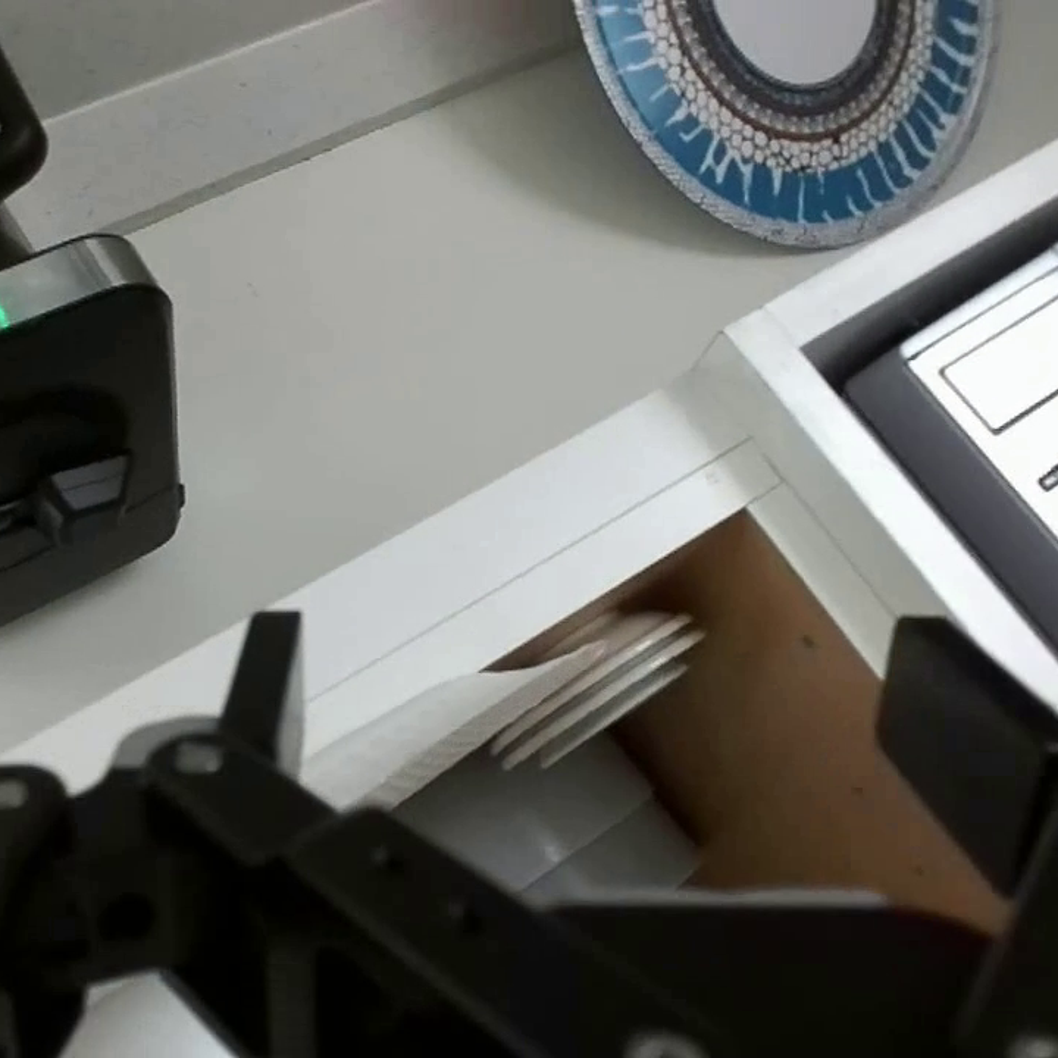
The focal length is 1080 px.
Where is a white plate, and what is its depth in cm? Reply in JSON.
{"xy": [664, 651], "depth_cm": 37.3}
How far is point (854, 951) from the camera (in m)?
0.09
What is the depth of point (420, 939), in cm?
8.2
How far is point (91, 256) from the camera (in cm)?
43.9
